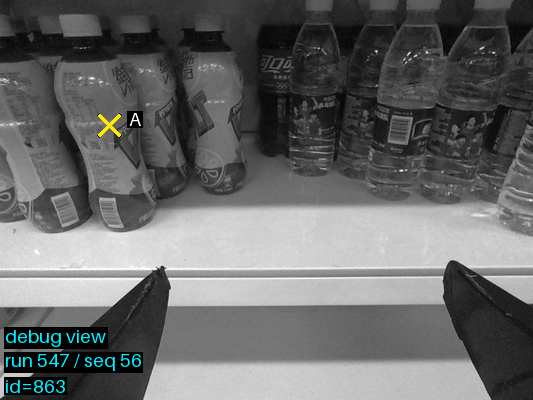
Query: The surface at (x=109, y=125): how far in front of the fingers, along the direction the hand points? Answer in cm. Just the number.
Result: 21.8
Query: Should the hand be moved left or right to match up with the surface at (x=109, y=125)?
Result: left
